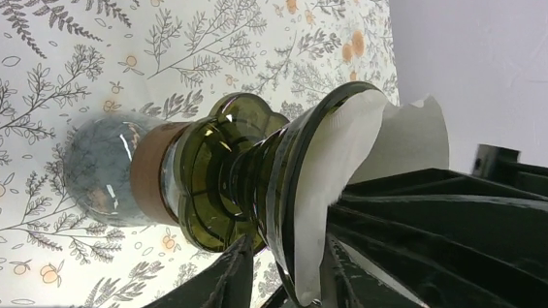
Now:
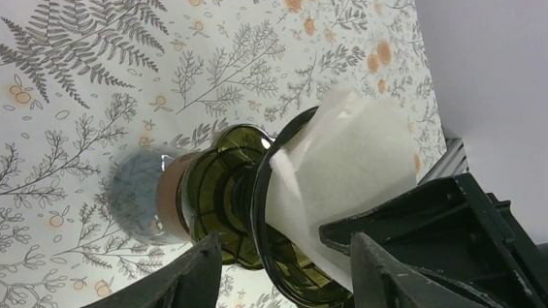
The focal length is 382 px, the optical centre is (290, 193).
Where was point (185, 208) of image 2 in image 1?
[175, 186]
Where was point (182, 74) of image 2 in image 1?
[158, 34]
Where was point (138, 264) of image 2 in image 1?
[93, 247]
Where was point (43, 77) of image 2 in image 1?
out of view
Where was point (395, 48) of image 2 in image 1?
[368, 41]
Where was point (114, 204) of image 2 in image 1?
[70, 176]
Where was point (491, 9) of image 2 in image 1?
[458, 15]
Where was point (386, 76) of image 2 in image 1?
[358, 67]
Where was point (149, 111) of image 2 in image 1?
[118, 72]
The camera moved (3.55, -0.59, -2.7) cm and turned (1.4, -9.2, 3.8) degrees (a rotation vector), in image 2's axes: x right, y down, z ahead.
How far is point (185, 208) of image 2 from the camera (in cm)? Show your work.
Same point in image 1: (175, 186)
Lens distortion: small
Corrected for the turn = (175, 186) rotated by (-1.4, 9.2, -3.8) degrees = (239, 201)
Parallax in x = 239 - 185 = 54 px
Pixels from centre = 239 - 290 = -51 px
Depth = (focal length · move right - pixels from centre · move ahead) / parallax = (382 · 3.55 - (-51) · (-2.7)) / 54 = (1356.1 - 137.7) / 54 = 1218.4 / 54 = 22.6 cm
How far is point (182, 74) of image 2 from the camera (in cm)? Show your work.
Same point in image 1: (158, 34)
Lens distortion: small
Corrected for the turn = (158, 34) rotated by (-1.4, 9.2, -3.8) degrees = (215, 58)
Parallax in x = 215 - 182 = 33 px
Pixels from centre = 215 - 290 = -75 px
Depth = (focal length · move right - pixels from centre · move ahead) / parallax = (382 · 3.55 - (-75) · (-2.7)) / 33 = (1356.1 - 202.5) / 33 = 1153.6 / 33 = 35.0 cm
